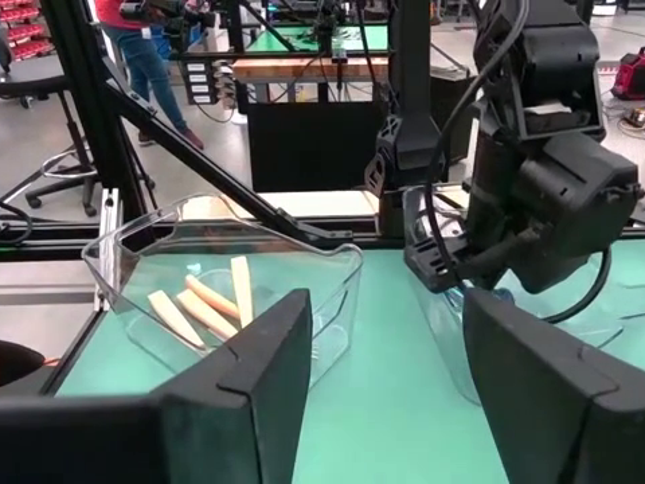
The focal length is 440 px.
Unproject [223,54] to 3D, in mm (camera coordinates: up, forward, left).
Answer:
(817, 1917, 429)

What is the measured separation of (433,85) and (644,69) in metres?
2.382

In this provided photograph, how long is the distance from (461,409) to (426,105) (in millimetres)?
332

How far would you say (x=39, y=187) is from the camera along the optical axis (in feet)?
9.041

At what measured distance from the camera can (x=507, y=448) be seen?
82 millimetres

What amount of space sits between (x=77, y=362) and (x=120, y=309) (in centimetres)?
7.9

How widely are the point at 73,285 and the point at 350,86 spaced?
1509 mm

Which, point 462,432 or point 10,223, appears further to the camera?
point 10,223

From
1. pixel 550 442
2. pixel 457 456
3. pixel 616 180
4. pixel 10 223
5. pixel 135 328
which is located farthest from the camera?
pixel 10 223

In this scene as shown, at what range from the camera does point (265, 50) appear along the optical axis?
1.904m

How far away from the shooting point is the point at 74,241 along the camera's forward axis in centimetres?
66.4

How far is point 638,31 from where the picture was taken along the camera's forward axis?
4633 mm

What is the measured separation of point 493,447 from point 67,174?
121.00 inches

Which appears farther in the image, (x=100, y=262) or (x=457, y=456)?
(x=100, y=262)

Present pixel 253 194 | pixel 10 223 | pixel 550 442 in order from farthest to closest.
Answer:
pixel 10 223 → pixel 253 194 → pixel 550 442

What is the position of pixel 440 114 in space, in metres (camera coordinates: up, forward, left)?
(0.720, 2.452, -0.667)

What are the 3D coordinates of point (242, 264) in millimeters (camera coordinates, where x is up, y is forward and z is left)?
(-29, 582, 105)

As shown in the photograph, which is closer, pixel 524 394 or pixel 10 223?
pixel 524 394

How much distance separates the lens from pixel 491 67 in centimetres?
30.0

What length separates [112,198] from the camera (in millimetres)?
567

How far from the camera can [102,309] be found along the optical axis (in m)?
0.537

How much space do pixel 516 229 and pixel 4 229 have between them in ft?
2.299

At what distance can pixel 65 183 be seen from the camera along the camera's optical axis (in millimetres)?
2705
